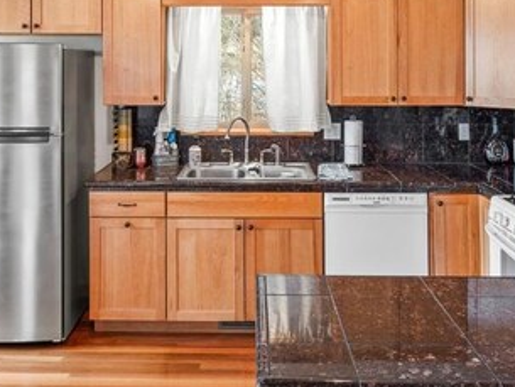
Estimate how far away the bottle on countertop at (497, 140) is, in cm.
487.5
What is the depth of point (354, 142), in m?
4.859
